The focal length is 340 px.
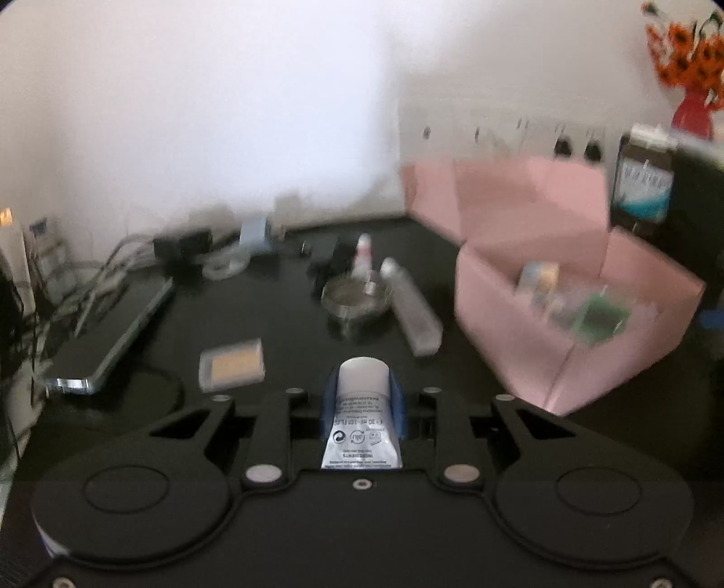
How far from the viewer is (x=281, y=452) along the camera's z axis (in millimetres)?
68

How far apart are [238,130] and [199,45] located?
0.458 ft

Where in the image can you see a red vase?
(693,109)

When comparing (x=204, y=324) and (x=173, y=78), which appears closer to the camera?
(x=204, y=324)

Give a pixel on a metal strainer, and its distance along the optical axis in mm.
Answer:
(355,296), 279 mm

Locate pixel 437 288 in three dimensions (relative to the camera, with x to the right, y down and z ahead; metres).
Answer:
(0.066, -0.006, 0.291)

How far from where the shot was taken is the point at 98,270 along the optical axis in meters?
0.422

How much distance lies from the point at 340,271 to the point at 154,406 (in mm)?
183

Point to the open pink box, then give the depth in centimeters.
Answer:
[575,290], 21.8 centimeters

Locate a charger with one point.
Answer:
(181,247)

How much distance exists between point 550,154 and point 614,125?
204 mm

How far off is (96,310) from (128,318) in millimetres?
79

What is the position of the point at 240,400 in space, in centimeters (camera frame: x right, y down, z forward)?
(-7.6, 6.5, 19.4)

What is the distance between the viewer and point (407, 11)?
13.31 inches

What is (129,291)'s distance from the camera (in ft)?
0.998

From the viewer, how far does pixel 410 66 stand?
1.254ft

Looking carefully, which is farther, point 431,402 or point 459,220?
point 459,220

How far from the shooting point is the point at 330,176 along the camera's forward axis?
44.3 centimetres

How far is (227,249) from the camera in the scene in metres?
0.389

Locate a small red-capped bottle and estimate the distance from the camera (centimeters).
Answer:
[363, 253], 32.2 centimeters

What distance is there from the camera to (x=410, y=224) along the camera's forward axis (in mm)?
429

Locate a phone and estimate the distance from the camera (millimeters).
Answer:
(113, 330), 235 millimeters

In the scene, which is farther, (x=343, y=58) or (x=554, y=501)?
(x=343, y=58)
